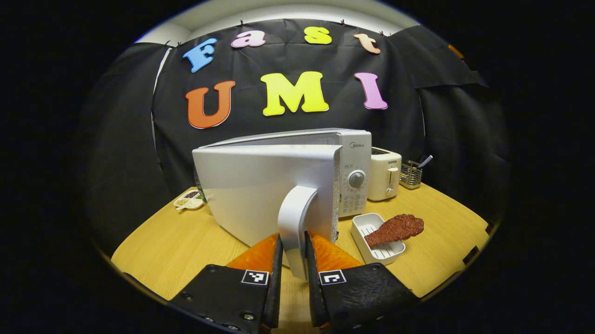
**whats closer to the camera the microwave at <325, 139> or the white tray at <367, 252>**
the white tray

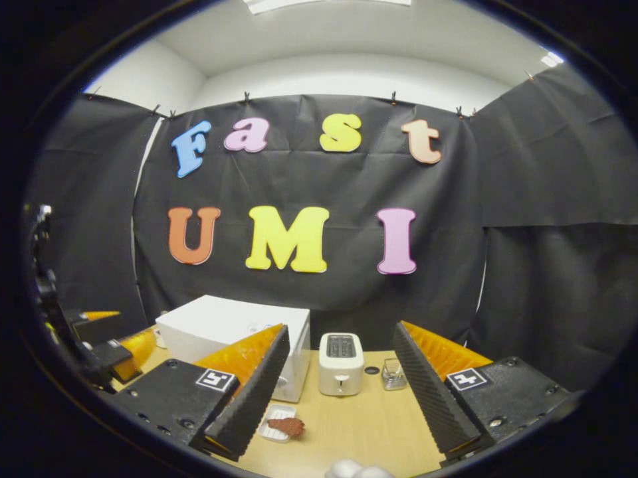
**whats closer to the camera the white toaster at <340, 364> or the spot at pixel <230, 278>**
the white toaster at <340, 364>

